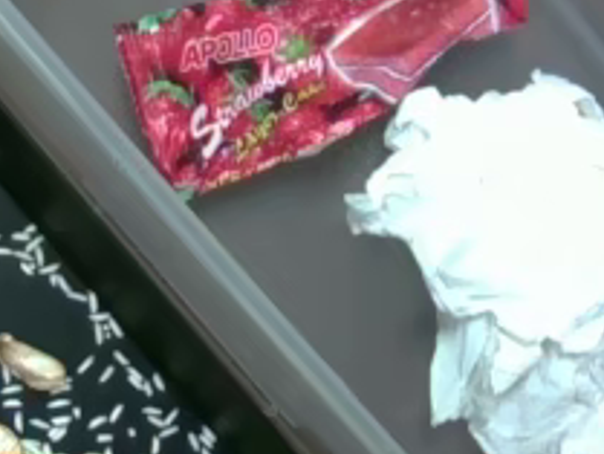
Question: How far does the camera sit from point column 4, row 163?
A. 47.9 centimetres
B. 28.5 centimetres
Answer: B. 28.5 centimetres

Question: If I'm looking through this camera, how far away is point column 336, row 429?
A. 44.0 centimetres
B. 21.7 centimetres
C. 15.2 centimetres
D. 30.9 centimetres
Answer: B. 21.7 centimetres

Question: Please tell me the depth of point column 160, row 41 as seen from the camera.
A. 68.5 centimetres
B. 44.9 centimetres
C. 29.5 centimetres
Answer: C. 29.5 centimetres

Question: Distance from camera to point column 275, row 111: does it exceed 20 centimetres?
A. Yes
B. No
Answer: A. Yes

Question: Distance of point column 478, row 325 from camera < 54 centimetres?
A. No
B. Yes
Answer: B. Yes

